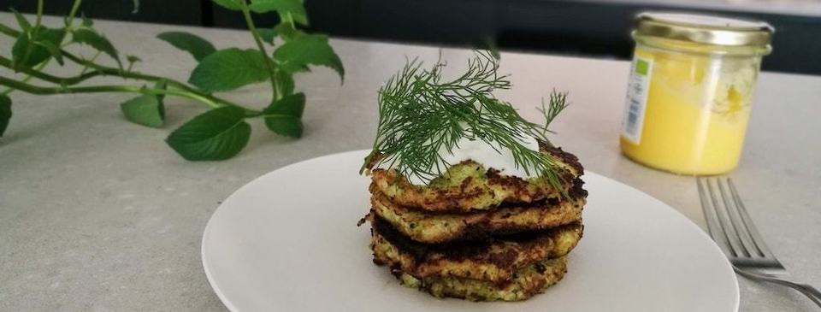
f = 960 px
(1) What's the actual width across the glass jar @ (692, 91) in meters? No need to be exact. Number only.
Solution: 0.09
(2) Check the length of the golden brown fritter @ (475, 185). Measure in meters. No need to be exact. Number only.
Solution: 0.08
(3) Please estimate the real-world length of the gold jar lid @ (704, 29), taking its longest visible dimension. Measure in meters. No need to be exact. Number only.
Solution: 0.07
